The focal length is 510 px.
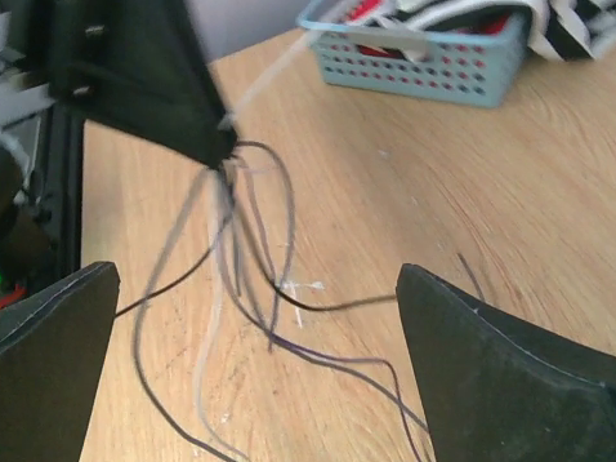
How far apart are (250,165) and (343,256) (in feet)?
0.521

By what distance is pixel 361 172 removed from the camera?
1.556 ft

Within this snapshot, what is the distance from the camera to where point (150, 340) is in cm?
40.9

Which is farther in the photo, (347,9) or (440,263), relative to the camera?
(347,9)

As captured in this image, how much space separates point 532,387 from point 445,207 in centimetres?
36.1

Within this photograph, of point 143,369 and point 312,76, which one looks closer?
point 143,369

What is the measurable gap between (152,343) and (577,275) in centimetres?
32.1

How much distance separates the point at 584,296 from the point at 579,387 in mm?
323

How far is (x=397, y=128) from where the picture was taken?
50.0 centimetres

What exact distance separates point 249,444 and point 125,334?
0.490ft

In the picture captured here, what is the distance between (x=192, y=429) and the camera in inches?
13.91

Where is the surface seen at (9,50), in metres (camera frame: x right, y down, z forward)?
(-0.124, -0.075, 0.198)

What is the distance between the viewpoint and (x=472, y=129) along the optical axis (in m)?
0.475

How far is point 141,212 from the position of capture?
0.512m

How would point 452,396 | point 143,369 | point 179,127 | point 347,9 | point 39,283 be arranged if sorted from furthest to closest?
point 347,9 → point 39,283 → point 143,369 → point 179,127 → point 452,396

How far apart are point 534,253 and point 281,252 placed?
0.196 metres

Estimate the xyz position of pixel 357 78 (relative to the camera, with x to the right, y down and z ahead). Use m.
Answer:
(0.052, -0.163, 0.539)

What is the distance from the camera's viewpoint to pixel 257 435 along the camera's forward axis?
1.118 ft

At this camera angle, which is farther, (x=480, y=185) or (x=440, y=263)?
(x=480, y=185)

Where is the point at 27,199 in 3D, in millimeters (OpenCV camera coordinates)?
(-317, -36, 548)

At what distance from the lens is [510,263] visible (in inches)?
14.94

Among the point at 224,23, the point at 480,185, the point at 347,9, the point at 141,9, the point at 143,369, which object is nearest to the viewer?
the point at 141,9

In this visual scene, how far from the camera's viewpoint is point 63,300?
0.109 m
